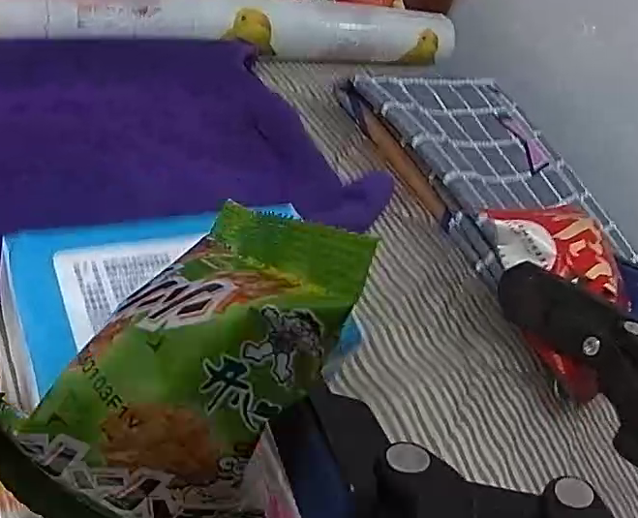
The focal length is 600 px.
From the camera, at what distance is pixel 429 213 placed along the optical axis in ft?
1.59

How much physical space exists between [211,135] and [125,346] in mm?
350

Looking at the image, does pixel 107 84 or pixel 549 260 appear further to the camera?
pixel 107 84

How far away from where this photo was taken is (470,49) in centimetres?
79.3

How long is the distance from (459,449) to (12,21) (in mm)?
413

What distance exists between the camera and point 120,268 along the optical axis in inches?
9.79

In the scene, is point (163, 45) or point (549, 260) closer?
point (549, 260)

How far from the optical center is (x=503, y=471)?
34.7 centimetres

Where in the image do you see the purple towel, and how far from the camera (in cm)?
(33, 158), 34.2 cm

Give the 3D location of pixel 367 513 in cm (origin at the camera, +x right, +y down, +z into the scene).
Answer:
(0.9, 3.4, 7.7)

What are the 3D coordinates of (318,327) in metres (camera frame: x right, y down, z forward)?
(0.000, 0.011, 0.098)

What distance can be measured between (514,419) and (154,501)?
33.1cm

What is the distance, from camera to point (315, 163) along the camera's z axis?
16.09 inches

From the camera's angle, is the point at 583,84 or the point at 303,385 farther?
the point at 583,84

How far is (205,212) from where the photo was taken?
1.224 feet

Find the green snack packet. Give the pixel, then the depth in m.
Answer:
(197, 392), 0.092 m

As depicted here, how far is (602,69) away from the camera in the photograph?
25.52 inches

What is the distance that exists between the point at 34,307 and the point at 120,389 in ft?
0.50

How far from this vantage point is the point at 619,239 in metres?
0.56
